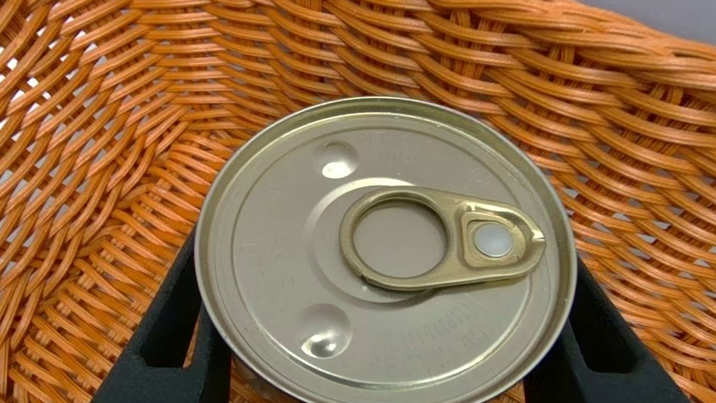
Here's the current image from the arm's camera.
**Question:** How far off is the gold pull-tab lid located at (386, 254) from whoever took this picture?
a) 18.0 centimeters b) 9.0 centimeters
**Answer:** b

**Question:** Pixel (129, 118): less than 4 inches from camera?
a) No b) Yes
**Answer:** a

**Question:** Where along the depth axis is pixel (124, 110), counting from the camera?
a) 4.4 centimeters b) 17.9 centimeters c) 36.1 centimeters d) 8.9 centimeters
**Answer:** b

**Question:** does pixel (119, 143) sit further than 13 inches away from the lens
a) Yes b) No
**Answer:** b

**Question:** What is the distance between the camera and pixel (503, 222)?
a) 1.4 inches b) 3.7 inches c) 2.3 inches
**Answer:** b

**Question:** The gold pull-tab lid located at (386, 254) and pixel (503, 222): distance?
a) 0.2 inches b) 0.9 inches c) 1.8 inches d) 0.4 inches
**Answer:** b

